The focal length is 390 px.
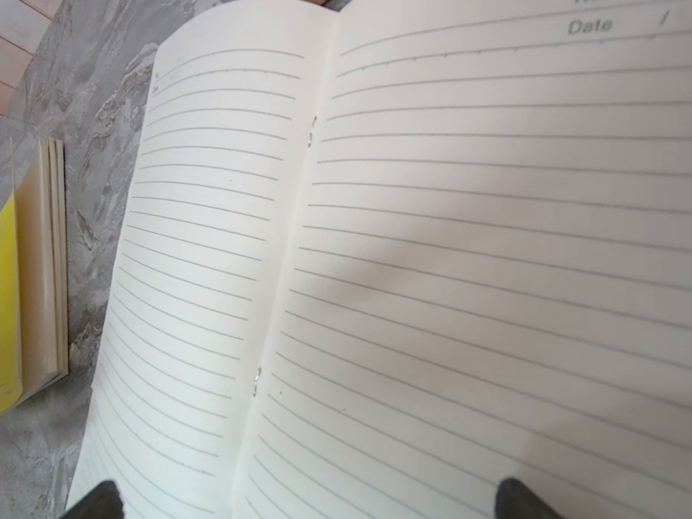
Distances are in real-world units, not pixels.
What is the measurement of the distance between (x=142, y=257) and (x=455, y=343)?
174mm

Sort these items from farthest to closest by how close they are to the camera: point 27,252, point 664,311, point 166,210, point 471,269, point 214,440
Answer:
1. point 27,252
2. point 166,210
3. point 214,440
4. point 471,269
5. point 664,311

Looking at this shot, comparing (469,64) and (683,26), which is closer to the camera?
(683,26)

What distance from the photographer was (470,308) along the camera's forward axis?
0.121 meters

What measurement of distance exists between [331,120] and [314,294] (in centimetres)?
6.7

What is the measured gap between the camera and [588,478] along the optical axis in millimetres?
101

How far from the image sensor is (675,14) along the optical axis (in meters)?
0.108

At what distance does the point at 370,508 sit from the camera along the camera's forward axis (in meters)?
0.129

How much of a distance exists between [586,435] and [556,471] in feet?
0.040

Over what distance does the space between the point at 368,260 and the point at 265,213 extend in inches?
2.11

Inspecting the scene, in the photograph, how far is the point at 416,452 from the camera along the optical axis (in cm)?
12.4

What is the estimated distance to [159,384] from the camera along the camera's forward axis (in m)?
0.177

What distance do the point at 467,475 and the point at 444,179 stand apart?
0.284 ft

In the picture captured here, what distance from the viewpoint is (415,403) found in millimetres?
126

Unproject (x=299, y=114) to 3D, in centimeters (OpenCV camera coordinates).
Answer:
(-2.1, -5.7, 16.7)

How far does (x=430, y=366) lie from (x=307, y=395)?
0.050 meters

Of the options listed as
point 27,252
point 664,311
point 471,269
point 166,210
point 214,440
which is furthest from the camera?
point 27,252

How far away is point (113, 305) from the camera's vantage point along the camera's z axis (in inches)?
9.41

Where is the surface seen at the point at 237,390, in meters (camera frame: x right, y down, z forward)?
(-0.048, 0.053, 0.160)

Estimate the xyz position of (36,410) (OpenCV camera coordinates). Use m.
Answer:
(-0.286, 0.130, 0.322)

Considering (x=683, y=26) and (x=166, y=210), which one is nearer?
(x=683, y=26)

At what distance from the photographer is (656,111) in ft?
0.349

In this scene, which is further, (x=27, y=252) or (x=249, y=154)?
(x=27, y=252)
